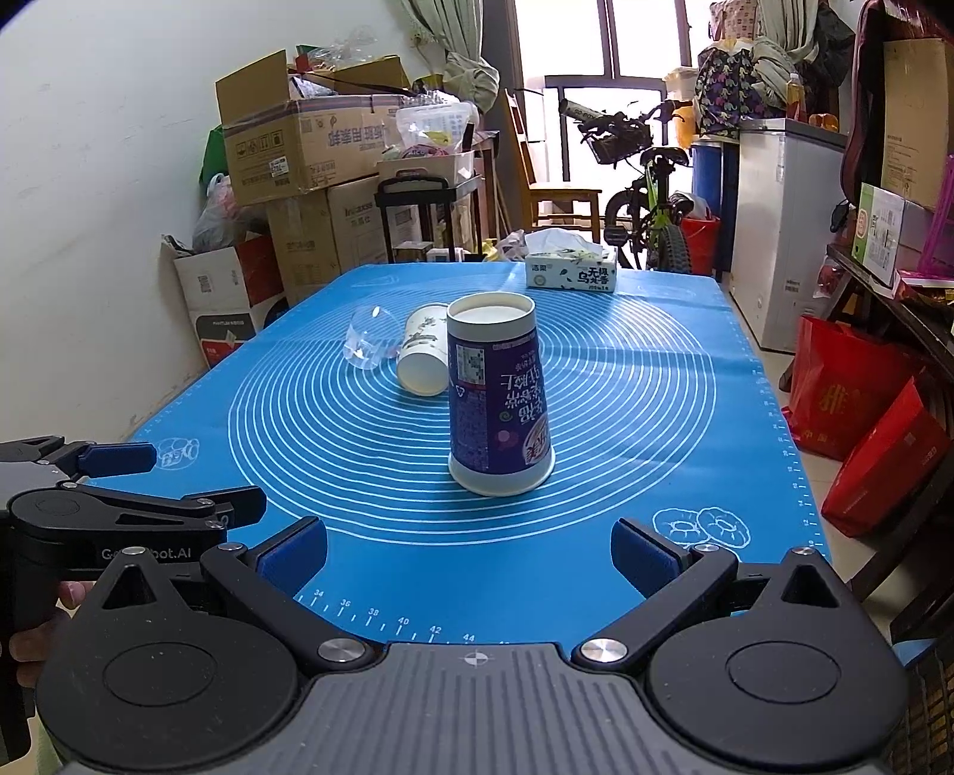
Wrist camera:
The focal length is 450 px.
> Find the blue mat and give the pixel.
(644,417)
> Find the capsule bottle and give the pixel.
No capsule bottle visible
> how big is the tall purple paper cup lengthwise
A rough figure will do.
14 cm
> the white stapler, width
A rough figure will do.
No white stapler in view
> Find a tissue box and give the pixel.
(572,270)
> Camera-to-white cup at (423,355) range? A rough figure will do.
39 cm
